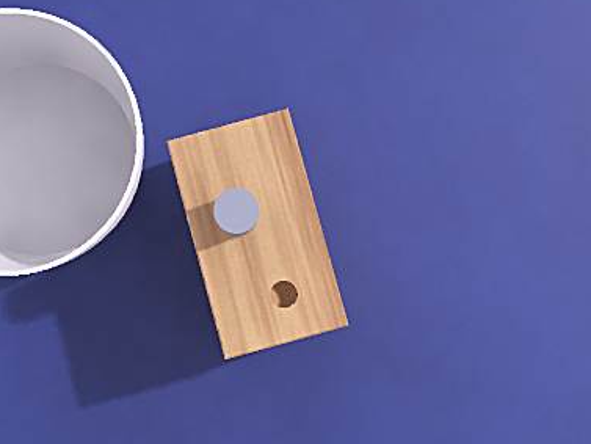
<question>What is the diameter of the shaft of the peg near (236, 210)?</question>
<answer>Around 0.5 in</answer>
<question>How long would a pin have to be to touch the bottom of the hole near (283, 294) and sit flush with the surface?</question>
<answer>Around 0.2 in</answer>
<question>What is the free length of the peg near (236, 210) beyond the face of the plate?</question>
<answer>Around 0.8 in</answer>
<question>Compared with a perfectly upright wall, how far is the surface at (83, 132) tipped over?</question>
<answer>Around 90 deg</answer>
